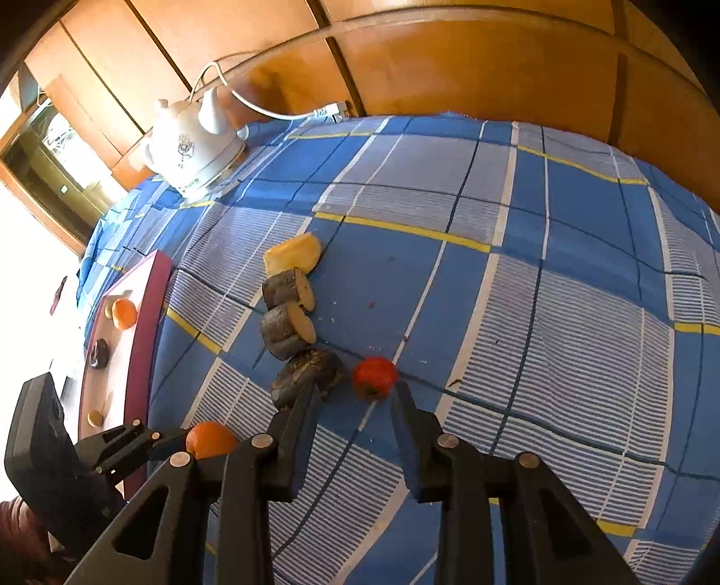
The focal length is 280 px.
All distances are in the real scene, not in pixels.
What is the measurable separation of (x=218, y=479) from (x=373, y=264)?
17.9 centimetres

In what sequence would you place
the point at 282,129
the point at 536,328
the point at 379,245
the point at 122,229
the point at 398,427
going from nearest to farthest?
the point at 398,427
the point at 536,328
the point at 379,245
the point at 282,129
the point at 122,229

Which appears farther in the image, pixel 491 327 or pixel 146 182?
pixel 146 182

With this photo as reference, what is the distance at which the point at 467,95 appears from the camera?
260 mm

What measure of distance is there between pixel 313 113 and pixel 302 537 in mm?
502

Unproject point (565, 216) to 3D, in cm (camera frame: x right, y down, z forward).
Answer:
(17.8, -8.2, 17.2)

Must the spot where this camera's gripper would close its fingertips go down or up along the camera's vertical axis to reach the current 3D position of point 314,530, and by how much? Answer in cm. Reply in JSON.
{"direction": "down", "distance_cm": 9.6}

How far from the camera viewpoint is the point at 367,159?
0.28 m

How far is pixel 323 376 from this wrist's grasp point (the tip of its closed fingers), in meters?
0.02

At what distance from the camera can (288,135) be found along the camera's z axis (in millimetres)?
387

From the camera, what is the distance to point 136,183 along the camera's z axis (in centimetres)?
92.3

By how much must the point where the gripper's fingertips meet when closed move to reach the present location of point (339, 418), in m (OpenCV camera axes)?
(-0.010, 0.028, 0.034)

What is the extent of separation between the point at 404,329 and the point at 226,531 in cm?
15.5

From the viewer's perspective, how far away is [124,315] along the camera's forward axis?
263 mm

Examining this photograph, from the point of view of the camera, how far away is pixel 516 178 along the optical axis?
0.666 feet

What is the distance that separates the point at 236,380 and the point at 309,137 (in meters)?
0.35

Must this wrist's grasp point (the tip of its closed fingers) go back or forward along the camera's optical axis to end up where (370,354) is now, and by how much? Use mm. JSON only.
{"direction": "forward", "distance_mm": 49}

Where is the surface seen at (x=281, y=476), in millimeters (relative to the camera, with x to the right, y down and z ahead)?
(-20, 44, 65)

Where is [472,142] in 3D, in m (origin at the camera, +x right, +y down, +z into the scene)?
(0.130, -0.189, 0.242)

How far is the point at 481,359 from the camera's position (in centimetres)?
15.3

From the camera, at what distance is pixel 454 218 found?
8.06 inches

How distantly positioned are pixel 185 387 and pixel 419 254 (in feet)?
0.75

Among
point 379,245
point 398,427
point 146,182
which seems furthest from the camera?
point 146,182

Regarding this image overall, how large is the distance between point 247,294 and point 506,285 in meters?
0.21

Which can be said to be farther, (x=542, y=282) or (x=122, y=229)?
(x=122, y=229)

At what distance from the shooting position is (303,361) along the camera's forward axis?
0.15 meters
